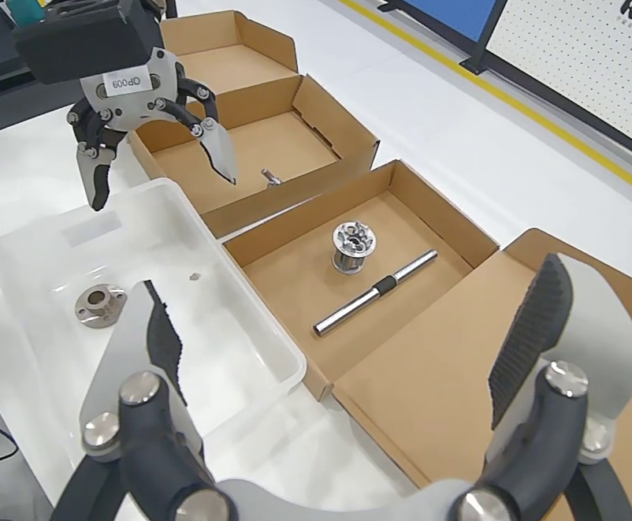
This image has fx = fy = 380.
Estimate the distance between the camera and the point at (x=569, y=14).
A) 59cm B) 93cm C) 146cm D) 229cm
C)
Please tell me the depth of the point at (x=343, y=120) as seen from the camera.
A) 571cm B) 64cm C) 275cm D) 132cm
B)
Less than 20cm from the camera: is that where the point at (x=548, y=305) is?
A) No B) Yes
B)
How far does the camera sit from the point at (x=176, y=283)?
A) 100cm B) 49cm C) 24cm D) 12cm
B)
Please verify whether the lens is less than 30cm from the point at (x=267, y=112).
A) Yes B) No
B)
